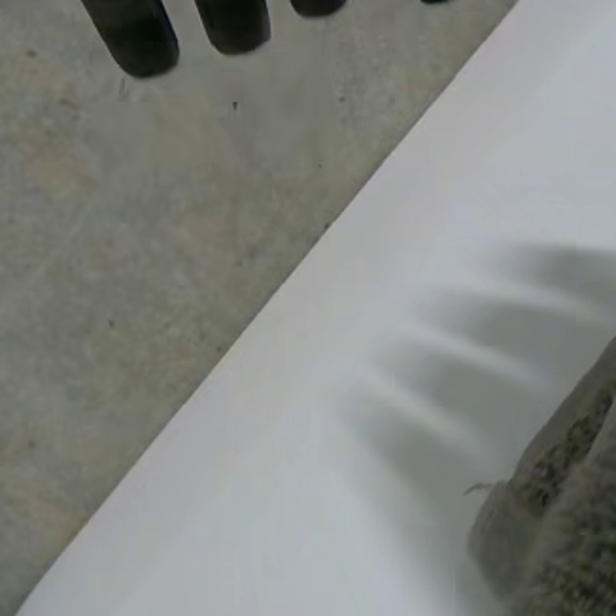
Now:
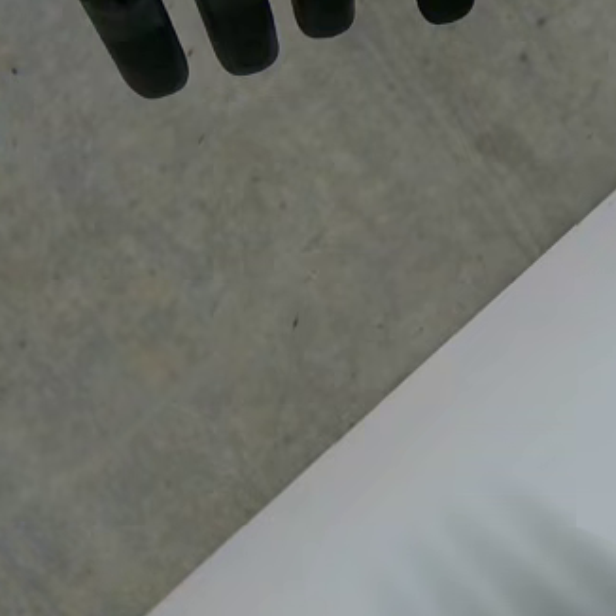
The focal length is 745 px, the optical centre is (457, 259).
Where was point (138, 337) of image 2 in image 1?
[32, 139]
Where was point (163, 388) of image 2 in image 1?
[79, 202]
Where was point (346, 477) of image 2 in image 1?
[333, 268]
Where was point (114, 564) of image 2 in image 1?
[63, 429]
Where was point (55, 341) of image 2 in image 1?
out of view
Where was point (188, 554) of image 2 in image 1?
[155, 406]
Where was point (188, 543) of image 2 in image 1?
[152, 392]
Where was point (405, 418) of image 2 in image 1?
[393, 191]
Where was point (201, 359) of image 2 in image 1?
[121, 161]
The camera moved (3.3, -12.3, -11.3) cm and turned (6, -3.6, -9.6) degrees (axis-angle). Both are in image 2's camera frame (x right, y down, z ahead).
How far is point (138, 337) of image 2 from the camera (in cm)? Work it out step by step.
Match in image 1: (32, 139)
Lens distortion: small
Without the rotation = (32, 139) rotated by (-6, 3.6, 9.6) degrees = (116, 158)
Parallax in y = 158 − 337 = -179 px
Pixels from centre = 158 − 259 = -101 px
Depth = (focal length × move down − pixels from centre × move ahead) / parallax = (745 × (-12.3) − (-101) × (-11.3)) / (-179) = (-9163.5 − 1141.3) / (-179) = -10304.8 / (-179) = 57.6 cm
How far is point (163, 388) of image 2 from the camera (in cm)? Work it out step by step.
Match in image 1: (79, 202)
Lens distortion: small
Without the rotation = (79, 202) rotated by (-6, 3.6, 9.6) degrees = (146, 224)
Parallax in y = 224 − 388 = -164 px
Pixels from centre = 224 − 259 = -35 px
Depth = (focal length × move down − pixels from centre × move ahead) / parallax = (745 × (-12.3) − (-35) × (-11.3)) / (-164) = (-9163.5 − 395.5) / (-164) = -9559 / (-164) = 58.3 cm
